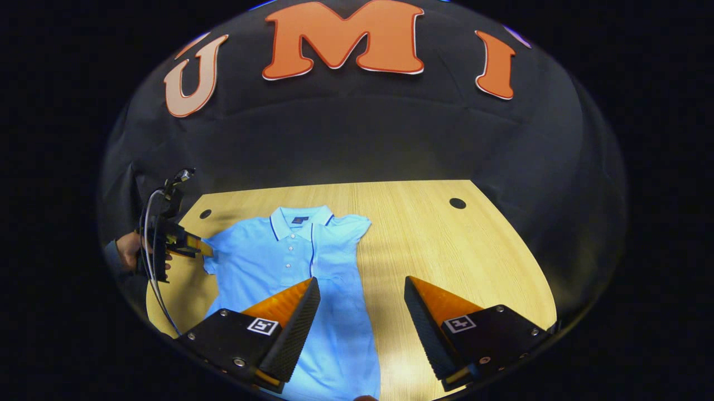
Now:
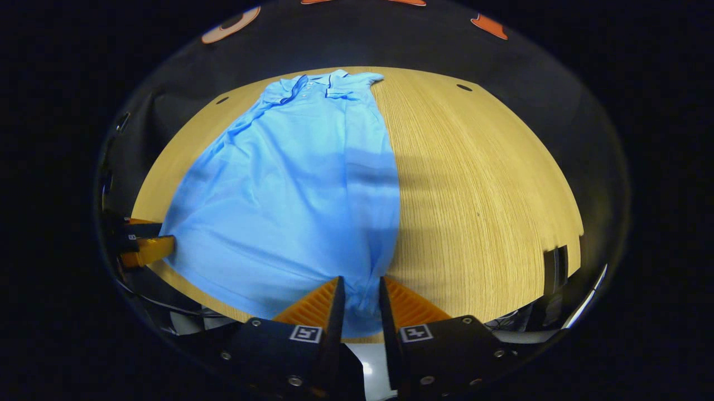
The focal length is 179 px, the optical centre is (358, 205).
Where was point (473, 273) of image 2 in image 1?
out of view
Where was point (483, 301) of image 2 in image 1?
out of view
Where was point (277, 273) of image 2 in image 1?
out of view
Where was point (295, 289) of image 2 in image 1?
out of view
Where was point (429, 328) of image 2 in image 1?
on the gripper
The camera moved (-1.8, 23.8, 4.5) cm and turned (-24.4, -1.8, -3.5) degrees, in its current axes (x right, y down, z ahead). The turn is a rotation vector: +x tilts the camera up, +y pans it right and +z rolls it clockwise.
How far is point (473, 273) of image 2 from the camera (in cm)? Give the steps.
Same point in image 1: out of view, so can't triangulate
Depth ≈ 12.8 cm
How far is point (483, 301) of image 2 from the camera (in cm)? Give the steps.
Same point in image 1: out of view, so can't triangulate
Depth ≈ 11.3 cm
